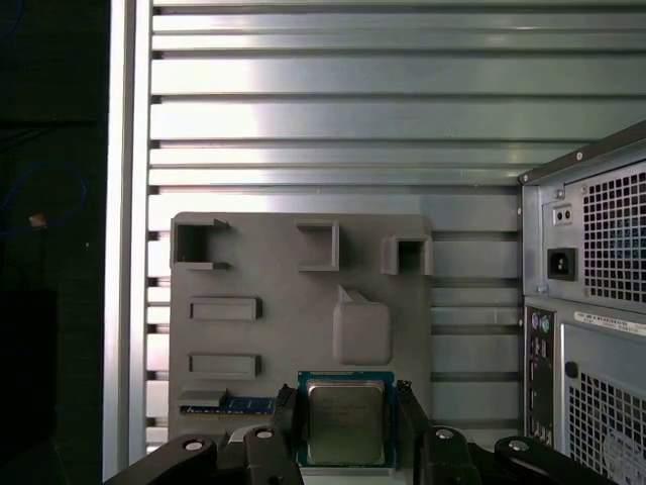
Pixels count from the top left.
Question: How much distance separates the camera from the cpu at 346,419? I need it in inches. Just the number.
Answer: 6

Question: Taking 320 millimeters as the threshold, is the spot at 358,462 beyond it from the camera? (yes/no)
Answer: no

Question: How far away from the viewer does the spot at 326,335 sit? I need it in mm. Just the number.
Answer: 333

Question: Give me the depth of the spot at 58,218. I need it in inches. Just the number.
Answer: 47

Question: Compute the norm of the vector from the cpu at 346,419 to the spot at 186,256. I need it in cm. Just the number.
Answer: 21

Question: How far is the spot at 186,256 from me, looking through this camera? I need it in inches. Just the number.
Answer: 12

